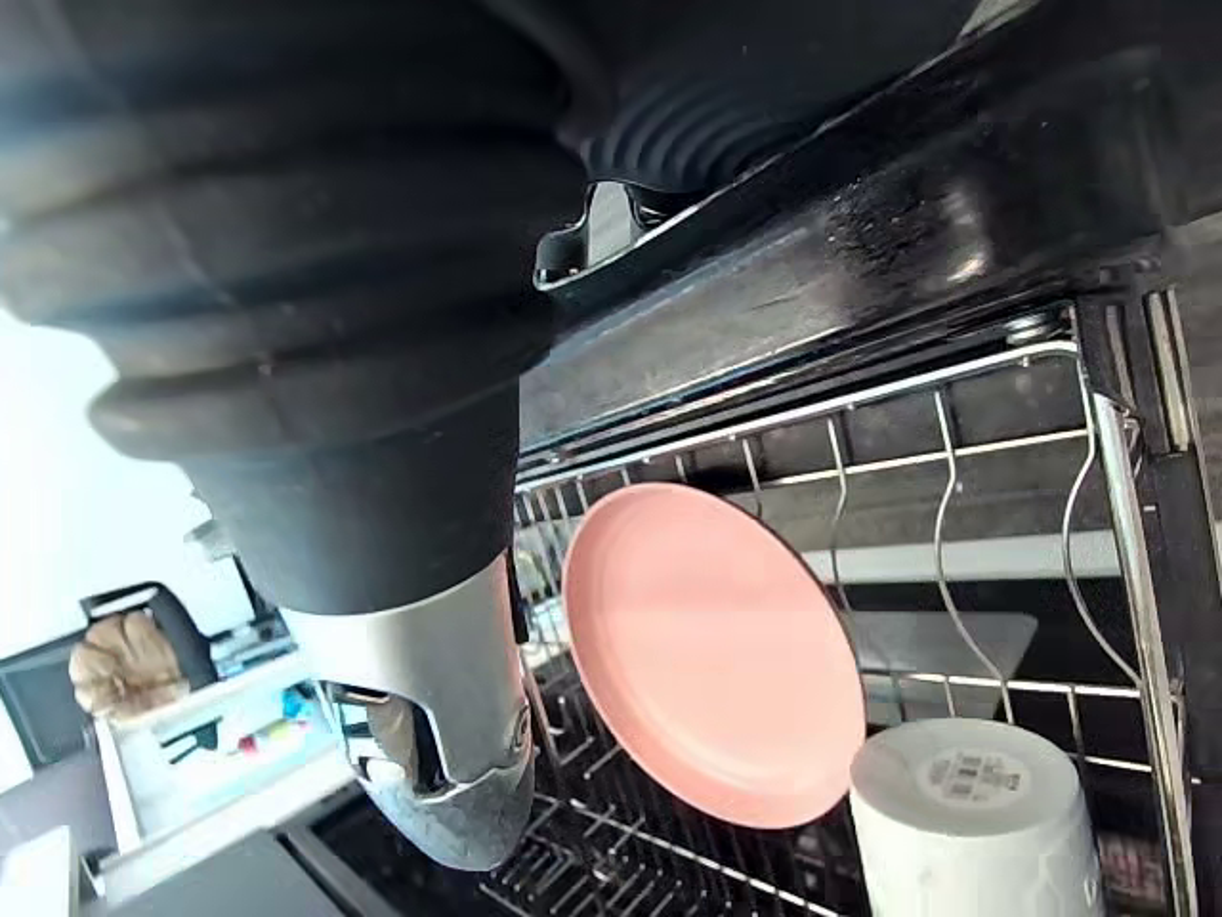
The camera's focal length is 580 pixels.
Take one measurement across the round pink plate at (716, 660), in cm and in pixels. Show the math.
True size ≈ 21.3 cm
Endpoints: (608, 497), (820, 816)
Apparent size = sqrt((820 - 608)^2 + (816 - 497)^2) = 383 px
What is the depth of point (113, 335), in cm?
9.2
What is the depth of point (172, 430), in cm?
9.6
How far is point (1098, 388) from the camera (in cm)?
16.2
